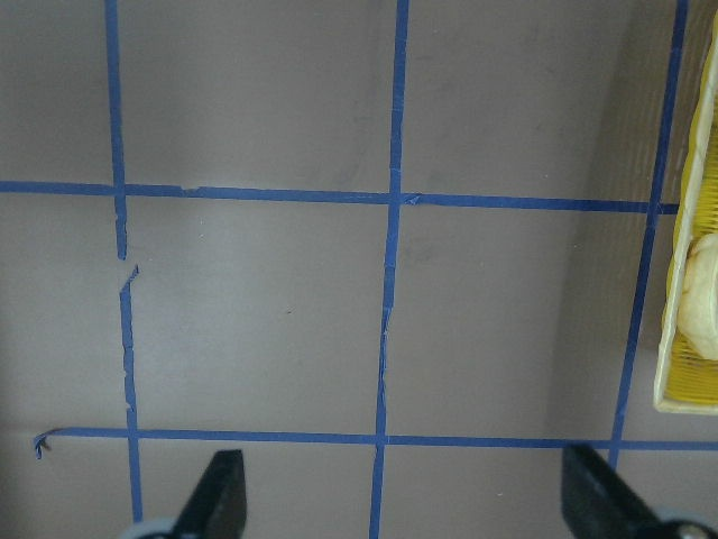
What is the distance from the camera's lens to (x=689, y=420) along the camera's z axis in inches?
20.32

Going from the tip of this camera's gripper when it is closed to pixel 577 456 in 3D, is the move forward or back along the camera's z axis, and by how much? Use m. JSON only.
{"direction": "back", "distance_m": 0.024}

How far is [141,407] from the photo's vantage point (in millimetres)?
503

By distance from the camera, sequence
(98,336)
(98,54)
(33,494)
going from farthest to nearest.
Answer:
1. (33,494)
2. (98,336)
3. (98,54)

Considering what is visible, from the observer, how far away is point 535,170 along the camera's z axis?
1.519ft

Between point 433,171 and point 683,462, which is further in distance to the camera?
point 683,462

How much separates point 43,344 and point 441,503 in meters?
0.418

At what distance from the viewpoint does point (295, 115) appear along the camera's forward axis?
0.449 meters

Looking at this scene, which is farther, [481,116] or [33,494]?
[33,494]

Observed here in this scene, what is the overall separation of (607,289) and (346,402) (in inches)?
10.60

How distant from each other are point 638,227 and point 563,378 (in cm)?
15.8

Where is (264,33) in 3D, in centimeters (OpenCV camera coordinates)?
(-8.1, -19.9, 43.5)

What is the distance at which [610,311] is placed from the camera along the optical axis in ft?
1.612

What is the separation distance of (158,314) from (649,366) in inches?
18.49

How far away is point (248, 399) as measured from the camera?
0.503m

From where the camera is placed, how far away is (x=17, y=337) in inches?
19.14

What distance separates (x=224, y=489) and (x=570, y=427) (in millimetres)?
470

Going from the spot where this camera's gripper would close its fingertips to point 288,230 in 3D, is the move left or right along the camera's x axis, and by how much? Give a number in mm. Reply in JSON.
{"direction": "left", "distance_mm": 77}

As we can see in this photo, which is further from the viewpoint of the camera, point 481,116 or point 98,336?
point 98,336

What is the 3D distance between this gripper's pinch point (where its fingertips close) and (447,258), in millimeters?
332

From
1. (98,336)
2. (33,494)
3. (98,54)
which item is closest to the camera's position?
(98,54)

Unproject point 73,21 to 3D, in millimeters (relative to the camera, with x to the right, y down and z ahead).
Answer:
(-238, -207, 430)

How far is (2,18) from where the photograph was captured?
42.9cm

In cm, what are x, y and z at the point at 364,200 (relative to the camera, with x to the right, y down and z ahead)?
(0.3, -6.3, 46.6)

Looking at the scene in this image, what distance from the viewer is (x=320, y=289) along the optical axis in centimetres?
48.2

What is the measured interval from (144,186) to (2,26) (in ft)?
0.560

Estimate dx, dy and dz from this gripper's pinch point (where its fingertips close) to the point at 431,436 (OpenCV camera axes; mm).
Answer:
(58, 105, 354)
